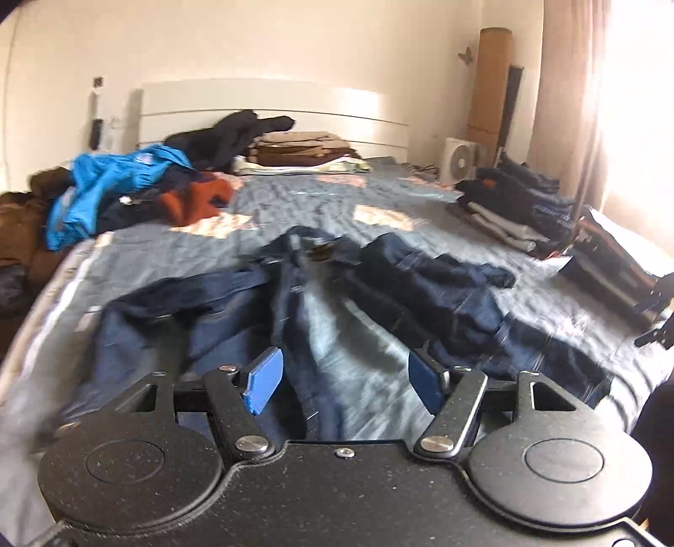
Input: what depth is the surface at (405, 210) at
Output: 108.6cm.
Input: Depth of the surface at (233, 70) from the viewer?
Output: 140.4cm.
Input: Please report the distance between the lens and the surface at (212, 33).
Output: 124.5cm.
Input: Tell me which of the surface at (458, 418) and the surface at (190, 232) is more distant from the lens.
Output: The surface at (190, 232).
